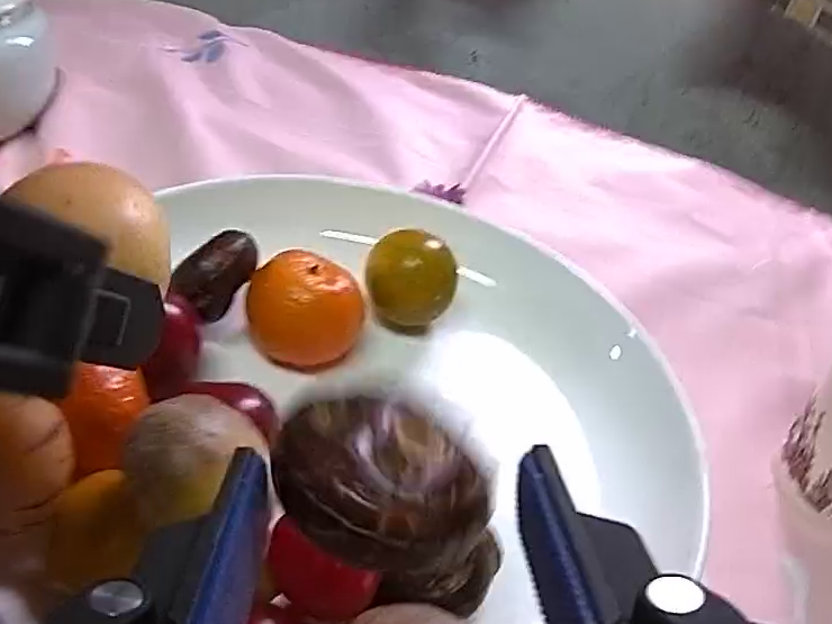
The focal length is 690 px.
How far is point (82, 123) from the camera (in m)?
0.367
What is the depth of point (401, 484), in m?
0.105
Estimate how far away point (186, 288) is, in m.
0.242
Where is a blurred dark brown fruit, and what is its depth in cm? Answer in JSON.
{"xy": [385, 470], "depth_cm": 10.6}
